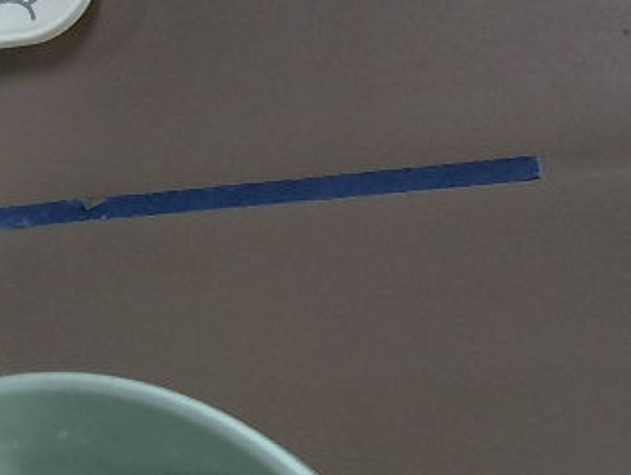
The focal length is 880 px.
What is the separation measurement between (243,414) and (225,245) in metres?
0.07

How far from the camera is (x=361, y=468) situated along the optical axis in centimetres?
35.4

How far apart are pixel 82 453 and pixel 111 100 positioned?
0.24 m

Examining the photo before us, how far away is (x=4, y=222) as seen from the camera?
1.327 ft

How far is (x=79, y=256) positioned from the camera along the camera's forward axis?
394mm

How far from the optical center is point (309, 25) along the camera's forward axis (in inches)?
15.21

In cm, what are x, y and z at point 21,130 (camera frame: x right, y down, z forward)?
(-13.1, -4.8, 40.9)

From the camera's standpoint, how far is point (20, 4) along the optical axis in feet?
1.36

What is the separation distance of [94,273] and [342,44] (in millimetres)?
146

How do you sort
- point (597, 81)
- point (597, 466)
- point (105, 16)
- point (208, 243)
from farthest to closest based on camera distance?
point (105, 16), point (208, 243), point (597, 81), point (597, 466)

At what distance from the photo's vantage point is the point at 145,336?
38.2cm

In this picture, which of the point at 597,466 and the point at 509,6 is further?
the point at 509,6

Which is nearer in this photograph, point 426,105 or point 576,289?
point 576,289

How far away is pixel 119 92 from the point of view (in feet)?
1.32

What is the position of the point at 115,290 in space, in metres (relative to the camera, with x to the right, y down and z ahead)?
(-0.087, 0.023, 0.388)

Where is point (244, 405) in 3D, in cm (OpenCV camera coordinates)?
(-2.9, 7.0, 36.8)

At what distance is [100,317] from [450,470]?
6.45 inches

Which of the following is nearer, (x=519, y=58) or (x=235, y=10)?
(x=519, y=58)

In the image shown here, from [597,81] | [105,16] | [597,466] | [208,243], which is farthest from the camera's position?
[105,16]

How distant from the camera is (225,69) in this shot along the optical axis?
0.39 meters

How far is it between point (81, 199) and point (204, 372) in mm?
96

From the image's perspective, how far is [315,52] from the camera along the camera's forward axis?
1.260ft

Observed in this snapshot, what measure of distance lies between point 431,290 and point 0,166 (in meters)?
0.20
